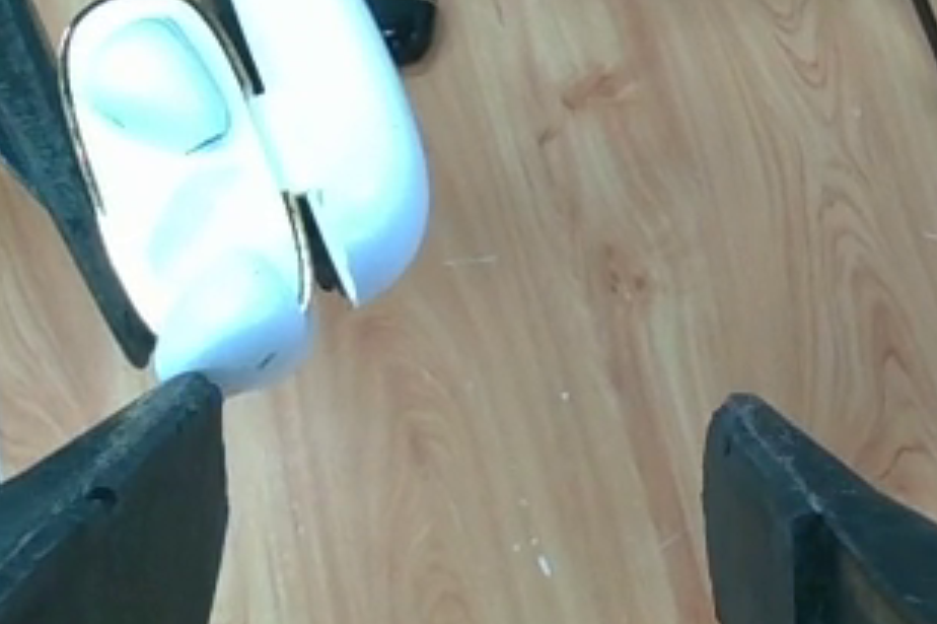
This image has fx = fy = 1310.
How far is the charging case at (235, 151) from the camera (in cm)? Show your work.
Real size ≈ 4.1 cm
Edge pixels: (99, 205), (403, 87)
Apparent size = sqrt((403 - 99)^2 + (205 - 87)^2) = 326 px
Distance = focal length * real size / apparent size = 1310 * 4.1 / 326 = 16.5 cm
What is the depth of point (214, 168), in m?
0.16
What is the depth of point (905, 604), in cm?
8.2
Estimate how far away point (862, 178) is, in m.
0.58
